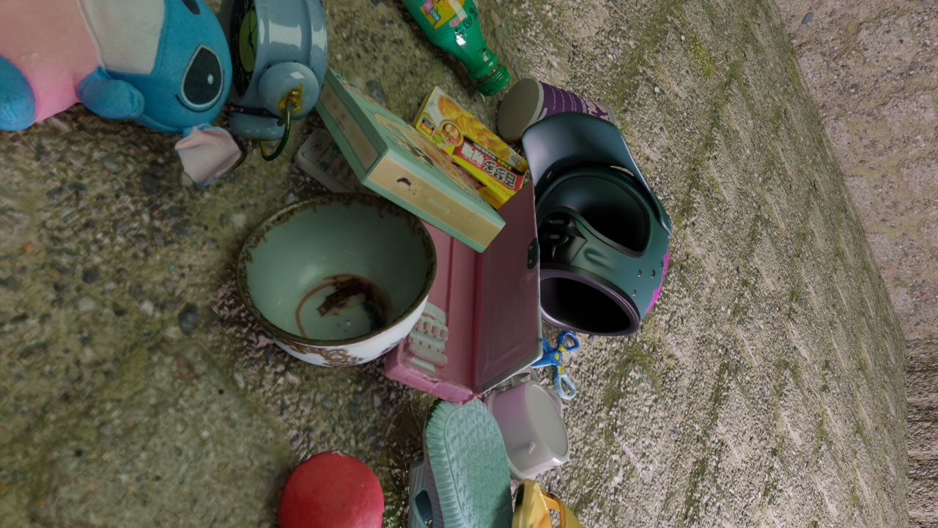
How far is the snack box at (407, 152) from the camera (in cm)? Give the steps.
Opposite edges: (315, 102), (498, 234)
True size ≈ 21.1 cm
Size in pixels = sqrt((498 - 315)^2 + (234 - 102)^2) = 226 px
Focal length ≈ 670 px
Depth = focal length * true size / size in pixels = 670 * 21.1 / 226 = 62.6 cm
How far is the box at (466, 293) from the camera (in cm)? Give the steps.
Opposite edges: (529, 181), (461, 404)
True size ≈ 22.5 cm
Size in pixels = sqrt((529 - 461)^2 + (404 - 181)^2) = 233 px
Depth = focal length * true size / size in pixels = 670 * 22.5 / 233 = 64.7 cm
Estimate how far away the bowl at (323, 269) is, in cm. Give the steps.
Opposite edges: (236, 276), (435, 276)
True size ≈ 17.0 cm
Size in pixels = 435 - 236 = 199 px
Depth = focal length * true size / size in pixels = 670 * 17.0 / 199 = 57.2 cm
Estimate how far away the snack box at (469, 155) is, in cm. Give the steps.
Opposite edges: (424, 98), (517, 191)
True size ≈ 15.4 cm
Size in pixels = sqrt((517 - 424)^2 + (191 - 98)^2) = 132 px
Depth = focal length * true size / size in pixels = 670 * 15.4 / 132 = 78.2 cm
